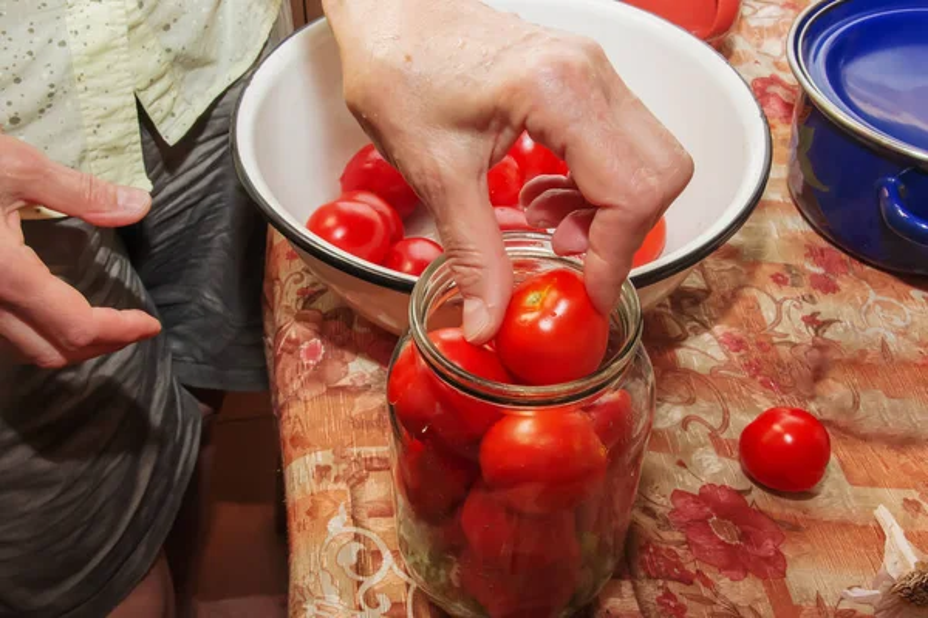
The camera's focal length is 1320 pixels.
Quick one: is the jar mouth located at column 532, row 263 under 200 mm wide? yes
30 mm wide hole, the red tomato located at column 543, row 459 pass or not no
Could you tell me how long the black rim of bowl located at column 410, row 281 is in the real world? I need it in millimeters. 250 mm
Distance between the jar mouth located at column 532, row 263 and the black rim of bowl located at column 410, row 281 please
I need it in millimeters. 64 mm
